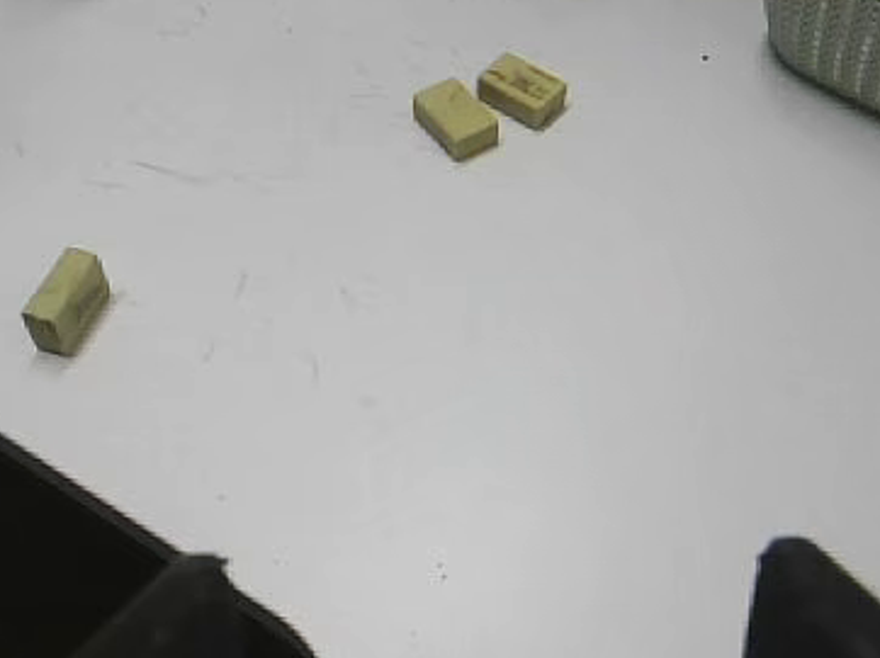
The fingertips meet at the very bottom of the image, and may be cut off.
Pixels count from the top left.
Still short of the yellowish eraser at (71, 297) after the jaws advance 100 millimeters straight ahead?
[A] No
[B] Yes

B

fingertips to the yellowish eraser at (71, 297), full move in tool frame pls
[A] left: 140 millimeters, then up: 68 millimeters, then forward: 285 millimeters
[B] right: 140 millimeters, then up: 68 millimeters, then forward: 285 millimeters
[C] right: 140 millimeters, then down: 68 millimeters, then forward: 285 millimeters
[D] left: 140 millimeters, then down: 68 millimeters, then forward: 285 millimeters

D

